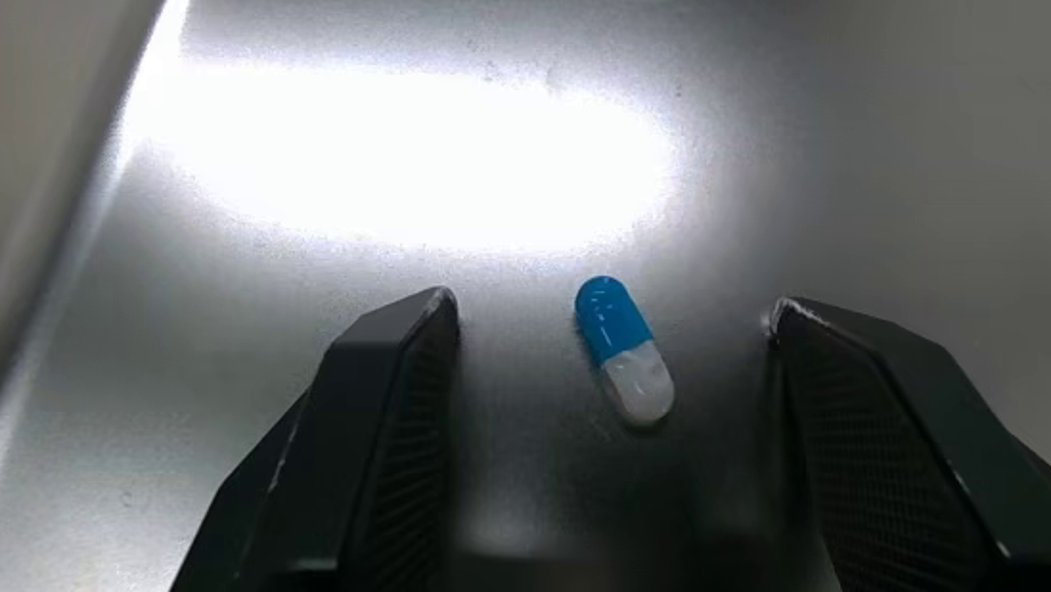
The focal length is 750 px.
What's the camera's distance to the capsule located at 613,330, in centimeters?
10.1 centimeters
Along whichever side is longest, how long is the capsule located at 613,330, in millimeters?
21 millimeters
